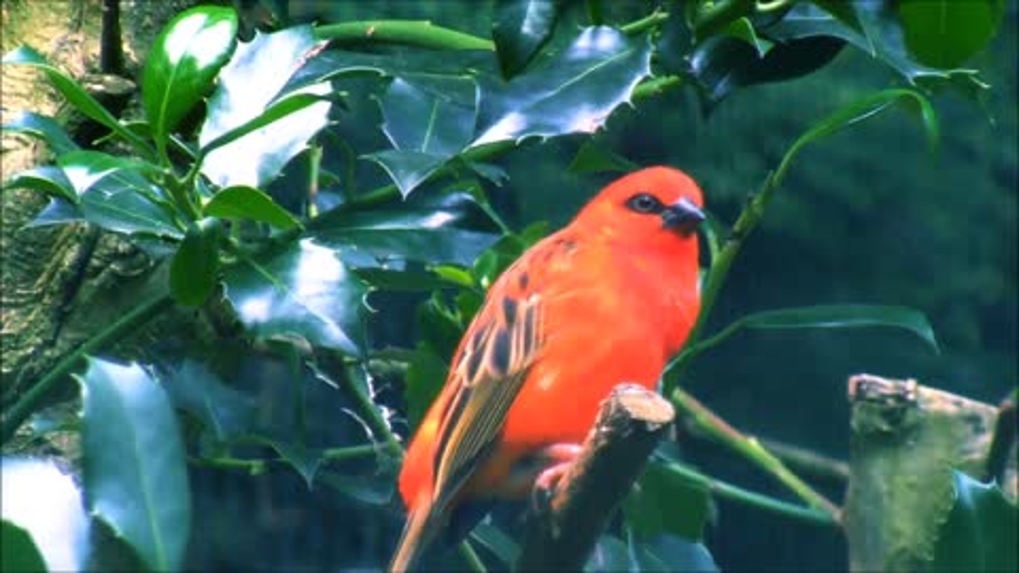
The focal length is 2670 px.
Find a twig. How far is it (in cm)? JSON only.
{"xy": [750, 450], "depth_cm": 73.0}
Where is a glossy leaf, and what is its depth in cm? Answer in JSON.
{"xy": [408, 232], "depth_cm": 57.2}
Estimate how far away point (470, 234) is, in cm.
57.7
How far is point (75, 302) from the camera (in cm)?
60.7
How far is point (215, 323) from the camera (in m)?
0.639
